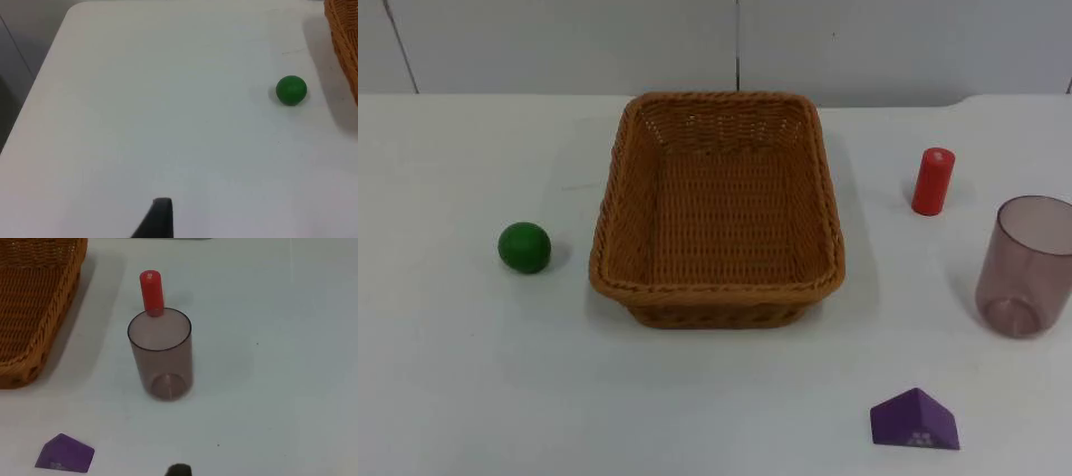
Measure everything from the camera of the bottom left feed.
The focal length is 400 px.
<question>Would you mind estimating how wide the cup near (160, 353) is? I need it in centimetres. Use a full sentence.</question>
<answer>To fit around the cup near (160, 353), the fingers should spread 6.4 cm.</answer>
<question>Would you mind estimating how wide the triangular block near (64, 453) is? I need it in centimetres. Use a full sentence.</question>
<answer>To fit around the triangular block near (64, 453), the fingers should spread 5.9 cm.</answer>
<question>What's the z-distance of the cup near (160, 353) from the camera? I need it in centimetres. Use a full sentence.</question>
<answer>Seen from the camera, the cup near (160, 353) lies at a depth of 41.7 cm.</answer>
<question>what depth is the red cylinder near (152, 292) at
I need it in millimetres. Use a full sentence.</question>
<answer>From where the picture was taken, the red cylinder near (152, 292) is about 558 mm away.</answer>
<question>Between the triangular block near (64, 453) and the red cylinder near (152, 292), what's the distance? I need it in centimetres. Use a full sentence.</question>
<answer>The real-world distance between the triangular block near (64, 453) and the red cylinder near (152, 292) is approximately 24.8 cm.</answer>
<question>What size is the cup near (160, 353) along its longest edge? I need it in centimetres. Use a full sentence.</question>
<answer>In real life, the cup near (160, 353) is about 10.1 cm long.</answer>
